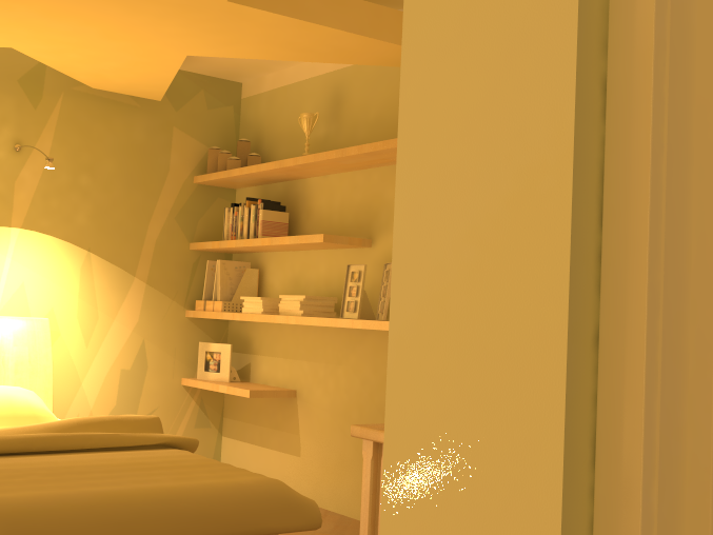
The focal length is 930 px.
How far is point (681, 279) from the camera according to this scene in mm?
1221

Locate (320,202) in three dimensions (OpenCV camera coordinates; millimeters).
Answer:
(-194, -348, 5015)

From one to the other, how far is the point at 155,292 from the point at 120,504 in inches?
108

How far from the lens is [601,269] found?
1236mm

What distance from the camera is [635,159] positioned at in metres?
1.21

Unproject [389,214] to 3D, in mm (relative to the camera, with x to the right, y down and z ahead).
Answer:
(157, -259, 4572)

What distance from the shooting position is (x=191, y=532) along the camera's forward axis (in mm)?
2849

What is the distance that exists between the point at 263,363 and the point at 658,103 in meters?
4.30

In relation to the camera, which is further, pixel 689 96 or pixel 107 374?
pixel 107 374

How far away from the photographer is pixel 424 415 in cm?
139

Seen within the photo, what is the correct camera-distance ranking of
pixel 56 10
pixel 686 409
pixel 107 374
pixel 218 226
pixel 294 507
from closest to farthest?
1. pixel 686 409
2. pixel 294 507
3. pixel 56 10
4. pixel 107 374
5. pixel 218 226

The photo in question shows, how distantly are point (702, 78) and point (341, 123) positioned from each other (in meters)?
3.75

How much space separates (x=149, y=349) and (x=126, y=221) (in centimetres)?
75

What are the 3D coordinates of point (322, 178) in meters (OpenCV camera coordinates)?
(-0.18, -0.48, 5.02)

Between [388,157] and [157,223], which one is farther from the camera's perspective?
[157,223]

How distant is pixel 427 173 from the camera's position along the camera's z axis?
1.42m

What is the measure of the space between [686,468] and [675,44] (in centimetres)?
54

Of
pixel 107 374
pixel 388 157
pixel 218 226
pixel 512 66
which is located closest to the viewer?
pixel 512 66

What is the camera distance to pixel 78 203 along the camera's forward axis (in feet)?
16.6

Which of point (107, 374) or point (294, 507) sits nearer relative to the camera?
point (294, 507)

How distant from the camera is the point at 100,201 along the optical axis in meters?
5.15

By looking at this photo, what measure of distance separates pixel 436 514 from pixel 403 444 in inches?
4.5

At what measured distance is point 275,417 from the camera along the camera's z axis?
5207mm
